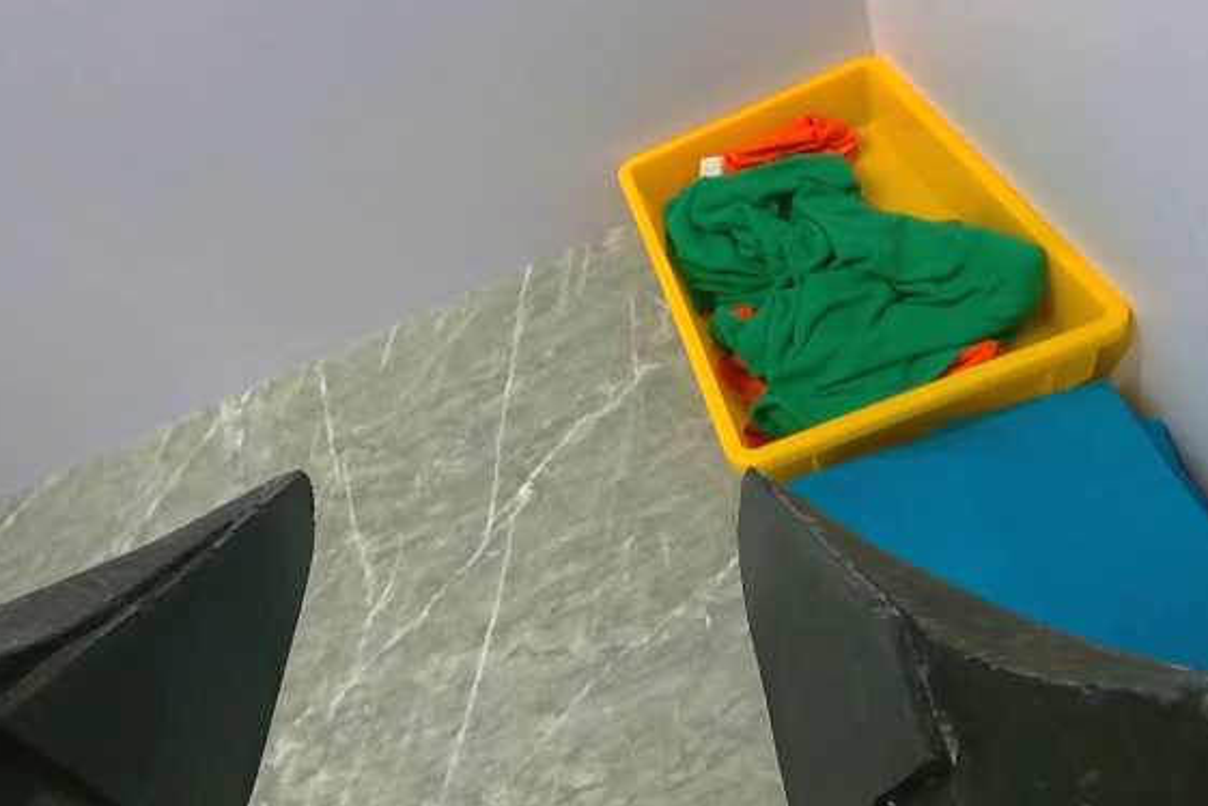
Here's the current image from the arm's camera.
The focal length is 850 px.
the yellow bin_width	245mm
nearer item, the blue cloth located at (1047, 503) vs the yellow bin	the blue cloth
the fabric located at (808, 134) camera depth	747mm
